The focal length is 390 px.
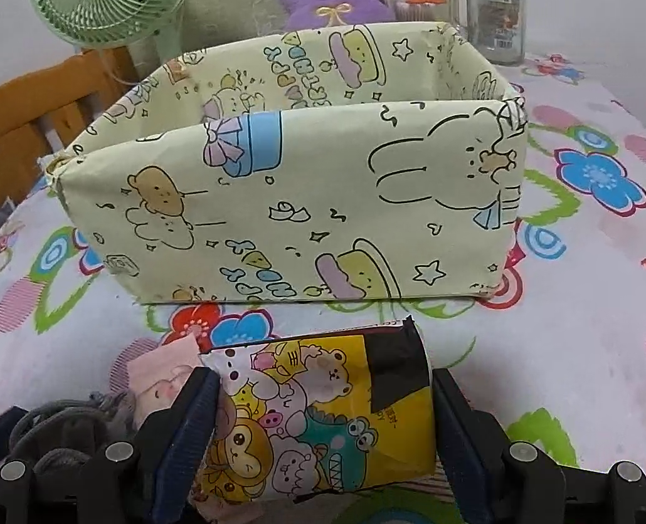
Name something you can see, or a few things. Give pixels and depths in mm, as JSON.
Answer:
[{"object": "pale yellow fabric bin", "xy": [298, 197], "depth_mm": 135}, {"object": "yellow cartoon tissue pack", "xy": [324, 411], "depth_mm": 105}]

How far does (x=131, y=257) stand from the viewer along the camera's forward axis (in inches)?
6.52

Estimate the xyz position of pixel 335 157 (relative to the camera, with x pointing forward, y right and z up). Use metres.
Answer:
(0.121, 0.004, 0.034)

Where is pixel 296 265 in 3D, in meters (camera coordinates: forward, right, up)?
(0.162, -0.011, -0.001)

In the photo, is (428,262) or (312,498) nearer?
(312,498)

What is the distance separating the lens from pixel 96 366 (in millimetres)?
180

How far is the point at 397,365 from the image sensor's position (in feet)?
0.356

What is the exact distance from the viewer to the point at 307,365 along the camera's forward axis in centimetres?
11.4

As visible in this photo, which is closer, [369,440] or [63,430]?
[369,440]

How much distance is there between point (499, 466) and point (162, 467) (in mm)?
72

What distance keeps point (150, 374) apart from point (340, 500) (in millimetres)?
101

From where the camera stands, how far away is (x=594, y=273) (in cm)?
17.2

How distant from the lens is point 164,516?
2.47 inches

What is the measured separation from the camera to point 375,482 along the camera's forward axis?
9.3 centimetres

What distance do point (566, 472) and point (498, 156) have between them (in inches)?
3.83

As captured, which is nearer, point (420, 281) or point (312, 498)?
point (312, 498)

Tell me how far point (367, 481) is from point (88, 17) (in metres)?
0.497

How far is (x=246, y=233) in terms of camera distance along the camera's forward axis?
149 millimetres
